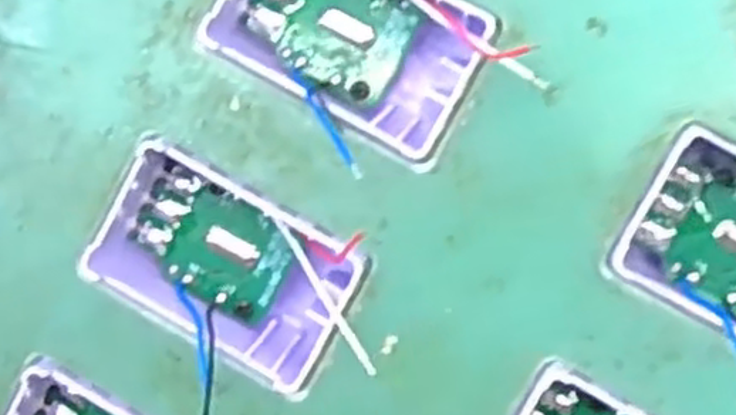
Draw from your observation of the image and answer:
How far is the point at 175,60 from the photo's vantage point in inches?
4.55

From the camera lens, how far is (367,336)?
11.6 cm

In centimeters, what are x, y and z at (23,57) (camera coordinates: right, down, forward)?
(-4.3, -1.9, 11.8)

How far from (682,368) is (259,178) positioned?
0.054m

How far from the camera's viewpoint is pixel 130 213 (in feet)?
0.414

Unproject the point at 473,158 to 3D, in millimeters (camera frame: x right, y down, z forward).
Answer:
(12, -6, 113)

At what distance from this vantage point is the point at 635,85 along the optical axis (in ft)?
0.359

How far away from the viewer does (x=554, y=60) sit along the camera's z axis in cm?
11.0

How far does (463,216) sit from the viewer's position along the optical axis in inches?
4.50

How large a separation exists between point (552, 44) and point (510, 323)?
33 millimetres

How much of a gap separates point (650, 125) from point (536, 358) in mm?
30

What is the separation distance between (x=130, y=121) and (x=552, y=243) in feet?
0.173

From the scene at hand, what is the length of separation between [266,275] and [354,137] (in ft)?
0.079

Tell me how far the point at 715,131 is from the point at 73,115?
0.076 metres

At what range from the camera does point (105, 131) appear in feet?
0.385

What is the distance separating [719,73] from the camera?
108mm

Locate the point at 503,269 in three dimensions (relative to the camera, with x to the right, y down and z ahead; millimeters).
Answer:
(16, 7, 115)

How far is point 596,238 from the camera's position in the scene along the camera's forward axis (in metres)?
0.112
